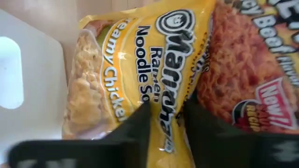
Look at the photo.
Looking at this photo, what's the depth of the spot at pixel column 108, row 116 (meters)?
0.106 m.
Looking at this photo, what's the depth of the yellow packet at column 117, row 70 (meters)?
0.104 m.
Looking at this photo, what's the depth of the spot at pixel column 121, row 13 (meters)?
0.114 m.
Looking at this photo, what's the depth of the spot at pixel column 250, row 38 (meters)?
0.081 m.
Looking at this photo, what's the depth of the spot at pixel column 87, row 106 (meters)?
0.108 m.
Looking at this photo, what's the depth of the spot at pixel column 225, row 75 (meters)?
0.085 m.
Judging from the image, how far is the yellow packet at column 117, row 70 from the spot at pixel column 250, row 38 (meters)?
0.081 m.
